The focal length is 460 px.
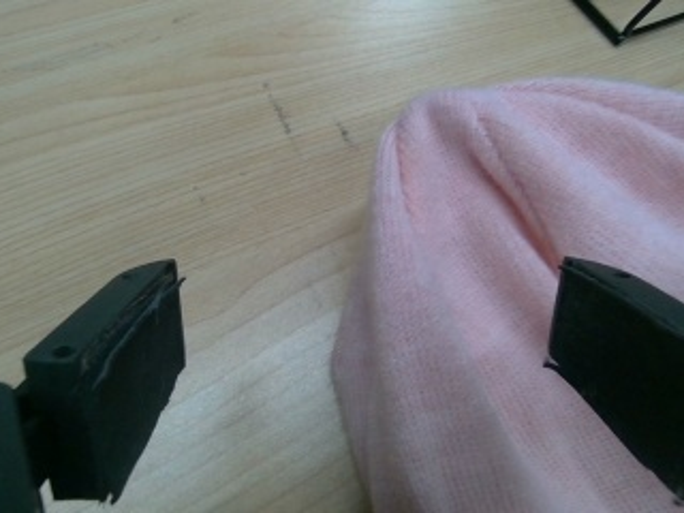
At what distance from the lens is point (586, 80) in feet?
0.630

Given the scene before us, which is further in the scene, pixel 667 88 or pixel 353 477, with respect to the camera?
pixel 667 88

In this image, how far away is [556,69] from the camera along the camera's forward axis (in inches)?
8.32

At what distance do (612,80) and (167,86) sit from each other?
194mm

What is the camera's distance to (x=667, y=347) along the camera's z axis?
0.233ft

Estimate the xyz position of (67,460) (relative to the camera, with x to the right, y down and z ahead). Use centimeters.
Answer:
(-3.8, 2.8, 6.2)

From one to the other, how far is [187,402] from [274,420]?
0.028 metres

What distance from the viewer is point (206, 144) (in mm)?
181

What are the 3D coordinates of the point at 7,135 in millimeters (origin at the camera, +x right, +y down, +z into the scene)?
(-133, -48, 175)

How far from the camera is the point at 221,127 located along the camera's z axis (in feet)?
0.605

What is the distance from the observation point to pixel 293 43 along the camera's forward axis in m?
0.207

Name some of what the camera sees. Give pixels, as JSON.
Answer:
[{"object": "pink beanie", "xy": [529, 193]}]

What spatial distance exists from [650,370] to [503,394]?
0.215ft

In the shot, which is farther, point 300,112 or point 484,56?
point 484,56

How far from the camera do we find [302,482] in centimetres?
13.4

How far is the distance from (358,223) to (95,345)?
0.387 ft

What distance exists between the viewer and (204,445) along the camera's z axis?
13.6 cm

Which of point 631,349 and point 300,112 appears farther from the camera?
point 300,112
